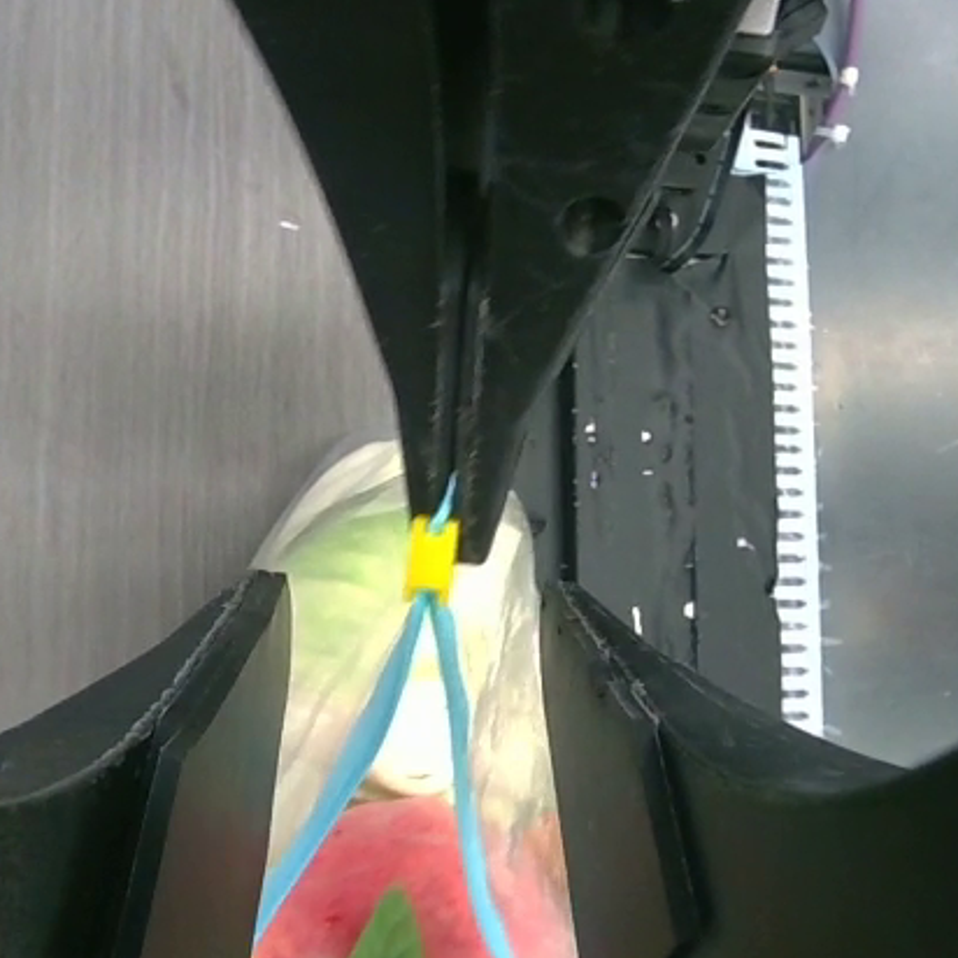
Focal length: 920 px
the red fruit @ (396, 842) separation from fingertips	8.6 cm.
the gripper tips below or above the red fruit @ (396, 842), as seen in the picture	Above.
